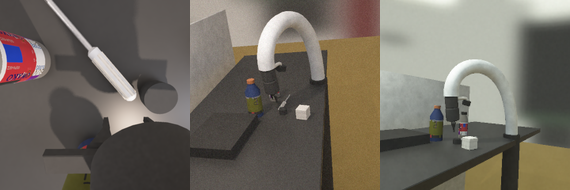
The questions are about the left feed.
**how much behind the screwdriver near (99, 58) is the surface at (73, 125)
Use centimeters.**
3.7

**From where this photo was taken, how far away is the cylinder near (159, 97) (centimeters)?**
13.8

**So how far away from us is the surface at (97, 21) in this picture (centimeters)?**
14.8

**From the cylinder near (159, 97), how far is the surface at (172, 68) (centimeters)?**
4.0

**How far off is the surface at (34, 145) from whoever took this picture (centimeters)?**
19.3

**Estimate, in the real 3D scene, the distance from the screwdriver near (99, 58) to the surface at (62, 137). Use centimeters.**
11.7

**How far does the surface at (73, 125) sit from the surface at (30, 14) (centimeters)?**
14.2

